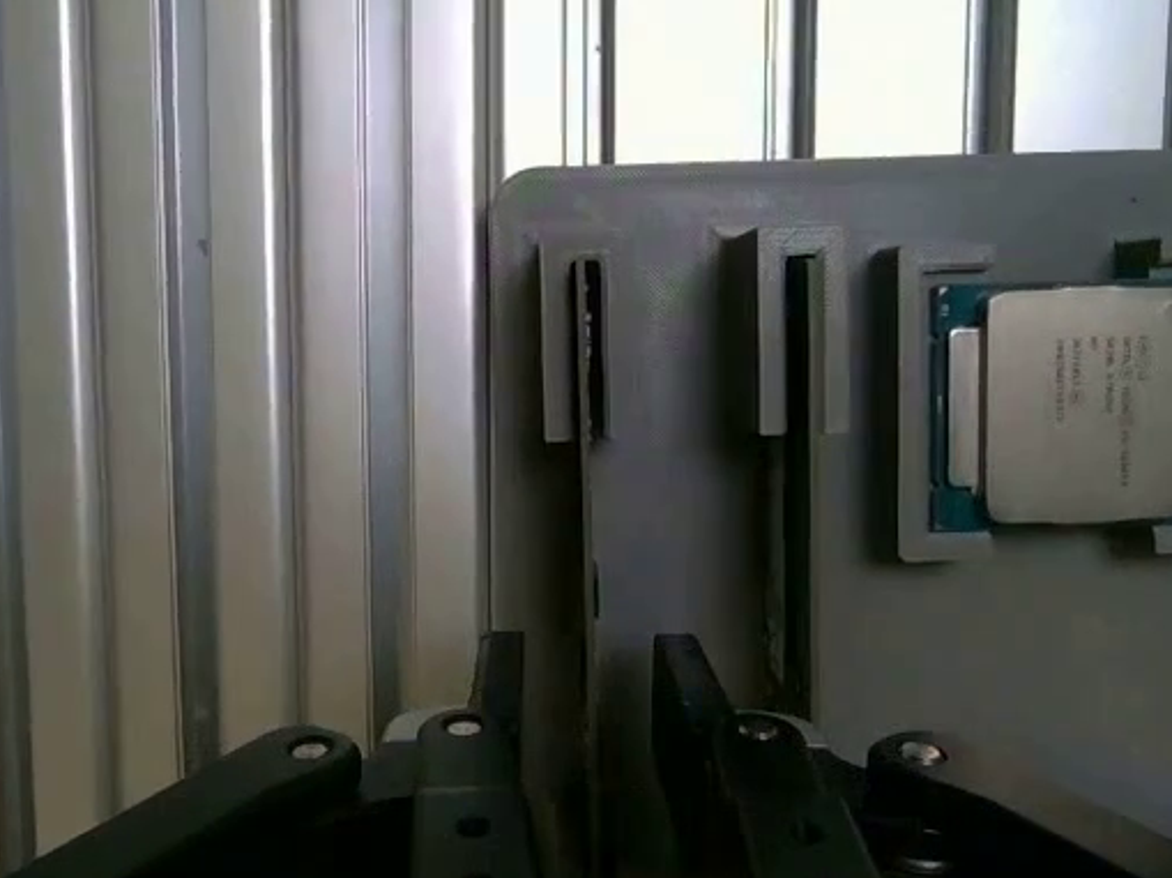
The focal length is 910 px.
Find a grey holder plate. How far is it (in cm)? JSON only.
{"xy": [756, 462], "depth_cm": 17.5}
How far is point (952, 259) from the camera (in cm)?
16.1
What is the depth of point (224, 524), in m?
0.184
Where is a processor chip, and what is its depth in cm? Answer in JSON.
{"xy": [1087, 367], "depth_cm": 15.9}
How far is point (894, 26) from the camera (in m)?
0.177
